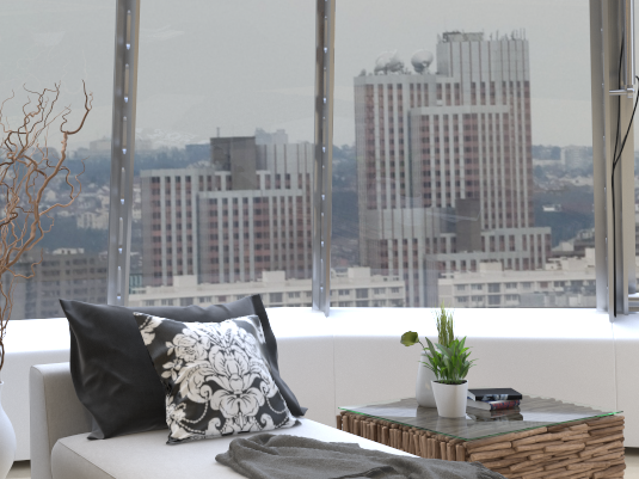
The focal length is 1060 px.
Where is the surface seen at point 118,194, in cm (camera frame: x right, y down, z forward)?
(-116, -26, 607)

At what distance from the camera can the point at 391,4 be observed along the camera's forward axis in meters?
6.09

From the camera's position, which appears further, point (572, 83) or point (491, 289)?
point (491, 289)

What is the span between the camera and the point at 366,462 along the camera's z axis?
367 centimetres

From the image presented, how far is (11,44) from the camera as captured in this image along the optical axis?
5.62 m

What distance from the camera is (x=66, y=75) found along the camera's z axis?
19.0 ft

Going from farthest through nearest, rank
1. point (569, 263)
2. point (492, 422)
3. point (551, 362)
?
point (569, 263)
point (551, 362)
point (492, 422)

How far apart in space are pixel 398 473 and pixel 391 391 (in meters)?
2.54

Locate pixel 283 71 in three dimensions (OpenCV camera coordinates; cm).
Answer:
(-21, -99, 620)

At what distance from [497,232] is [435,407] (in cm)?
163

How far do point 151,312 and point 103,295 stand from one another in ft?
5.53

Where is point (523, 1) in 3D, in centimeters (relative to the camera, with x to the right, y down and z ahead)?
(114, -133, 595)

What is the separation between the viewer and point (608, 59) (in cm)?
565

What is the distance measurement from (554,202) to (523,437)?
6.64 feet

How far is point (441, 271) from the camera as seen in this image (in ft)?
21.5

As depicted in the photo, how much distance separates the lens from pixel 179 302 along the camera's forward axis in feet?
21.1

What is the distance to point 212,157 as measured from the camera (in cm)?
622

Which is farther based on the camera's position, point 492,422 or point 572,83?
point 572,83

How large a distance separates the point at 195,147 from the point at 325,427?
7.24ft

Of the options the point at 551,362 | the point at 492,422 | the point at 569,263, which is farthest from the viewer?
the point at 569,263

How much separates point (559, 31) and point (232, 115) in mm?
1906

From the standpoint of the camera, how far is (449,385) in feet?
15.9
